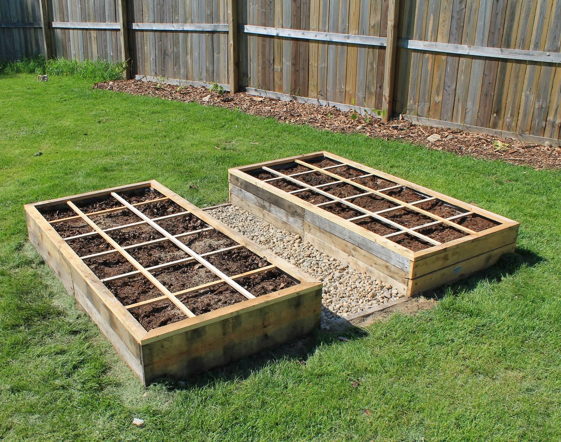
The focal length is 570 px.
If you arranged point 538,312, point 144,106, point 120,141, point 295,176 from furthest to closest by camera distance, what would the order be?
point 144,106
point 120,141
point 295,176
point 538,312

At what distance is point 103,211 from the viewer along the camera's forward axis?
5.41 metres

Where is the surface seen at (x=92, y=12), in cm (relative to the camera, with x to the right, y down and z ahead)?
(-425, -471, 1278)

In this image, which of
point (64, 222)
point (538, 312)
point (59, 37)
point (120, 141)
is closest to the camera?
point (538, 312)

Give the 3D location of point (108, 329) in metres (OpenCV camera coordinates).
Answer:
(-1.13, 0.71, 3.72)

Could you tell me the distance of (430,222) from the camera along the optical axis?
5.07m

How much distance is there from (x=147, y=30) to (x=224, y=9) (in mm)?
2284

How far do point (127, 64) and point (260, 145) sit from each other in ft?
18.6

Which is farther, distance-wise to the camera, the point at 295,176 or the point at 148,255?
the point at 295,176

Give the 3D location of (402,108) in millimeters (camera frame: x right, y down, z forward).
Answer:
(1865, -1715, 8664)

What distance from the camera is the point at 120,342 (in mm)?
3576

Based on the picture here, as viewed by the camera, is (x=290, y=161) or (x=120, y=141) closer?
(x=290, y=161)

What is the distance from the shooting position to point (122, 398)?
3.28m

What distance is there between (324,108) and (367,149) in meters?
2.01

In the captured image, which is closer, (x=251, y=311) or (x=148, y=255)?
(x=251, y=311)

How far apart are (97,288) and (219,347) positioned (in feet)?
3.12

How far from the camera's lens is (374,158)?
292 inches

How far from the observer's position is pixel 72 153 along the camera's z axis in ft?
25.6

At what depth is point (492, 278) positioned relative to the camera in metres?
4.62

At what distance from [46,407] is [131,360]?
1.72 ft

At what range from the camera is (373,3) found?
8.48 m

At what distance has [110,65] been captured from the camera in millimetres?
12648

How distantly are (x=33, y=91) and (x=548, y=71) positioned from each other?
9.64 m
